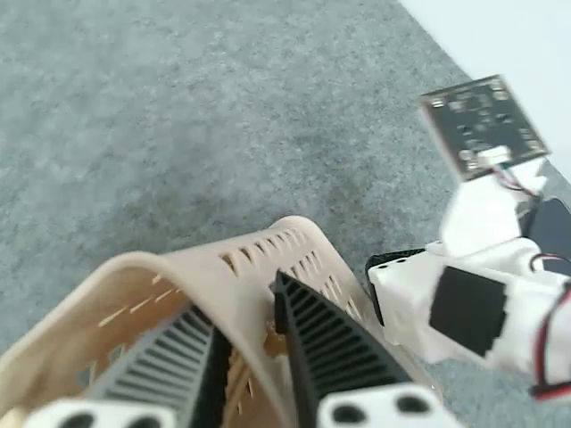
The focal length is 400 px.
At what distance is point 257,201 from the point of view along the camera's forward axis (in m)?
0.294

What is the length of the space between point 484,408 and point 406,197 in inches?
6.57

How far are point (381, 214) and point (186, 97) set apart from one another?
0.588ft

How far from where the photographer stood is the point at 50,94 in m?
0.276

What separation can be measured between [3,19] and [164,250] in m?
0.211

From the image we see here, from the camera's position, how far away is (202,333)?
3.89 inches

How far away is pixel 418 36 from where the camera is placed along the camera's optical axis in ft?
1.492

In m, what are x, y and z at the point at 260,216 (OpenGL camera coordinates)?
(-0.016, -0.001, -0.289)

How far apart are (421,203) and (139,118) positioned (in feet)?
0.778

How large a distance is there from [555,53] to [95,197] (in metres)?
0.431

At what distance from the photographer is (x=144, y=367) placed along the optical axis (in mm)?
86

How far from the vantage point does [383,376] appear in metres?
0.083

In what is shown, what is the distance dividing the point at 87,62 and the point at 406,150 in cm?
27.1

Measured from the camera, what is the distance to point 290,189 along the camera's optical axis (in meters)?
0.308

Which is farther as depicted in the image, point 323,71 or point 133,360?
point 323,71

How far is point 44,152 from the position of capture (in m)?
0.258

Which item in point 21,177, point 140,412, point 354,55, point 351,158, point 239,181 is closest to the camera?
point 140,412

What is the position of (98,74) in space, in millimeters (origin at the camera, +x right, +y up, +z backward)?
(-135, 103, -295)

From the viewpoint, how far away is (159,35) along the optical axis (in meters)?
0.330

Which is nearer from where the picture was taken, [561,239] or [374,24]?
[561,239]

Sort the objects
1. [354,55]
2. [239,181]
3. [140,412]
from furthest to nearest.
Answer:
[354,55] > [239,181] > [140,412]

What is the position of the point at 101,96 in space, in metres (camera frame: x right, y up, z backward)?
(-0.130, 0.085, -0.288)

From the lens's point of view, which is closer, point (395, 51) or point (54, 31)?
point (54, 31)
